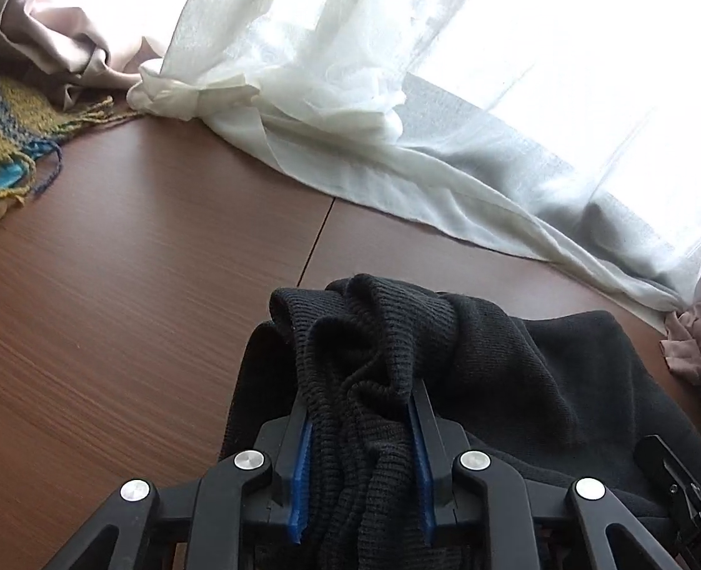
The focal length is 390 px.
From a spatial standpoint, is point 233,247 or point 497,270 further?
point 497,270

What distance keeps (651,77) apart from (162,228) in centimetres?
56.9

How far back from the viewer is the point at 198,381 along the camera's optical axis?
22.8 cm

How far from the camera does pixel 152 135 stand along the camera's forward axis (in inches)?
14.27

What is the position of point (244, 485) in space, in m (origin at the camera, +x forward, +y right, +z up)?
(0.070, -0.022, -0.042)

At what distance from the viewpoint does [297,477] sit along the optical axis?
0.075 metres

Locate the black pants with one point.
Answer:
[522,379]

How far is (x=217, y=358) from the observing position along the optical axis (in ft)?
0.797

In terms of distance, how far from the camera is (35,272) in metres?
0.220

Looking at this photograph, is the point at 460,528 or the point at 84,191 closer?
the point at 460,528

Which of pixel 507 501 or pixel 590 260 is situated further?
pixel 590 260

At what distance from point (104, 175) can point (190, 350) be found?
209mm

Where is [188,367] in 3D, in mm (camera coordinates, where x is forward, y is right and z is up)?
(231, -106, -54)

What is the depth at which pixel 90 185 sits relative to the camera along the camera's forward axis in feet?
0.952

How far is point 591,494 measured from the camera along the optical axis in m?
0.059

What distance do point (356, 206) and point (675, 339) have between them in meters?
0.629

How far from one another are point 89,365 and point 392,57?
42.9 centimetres

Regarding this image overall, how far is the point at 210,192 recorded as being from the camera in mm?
338
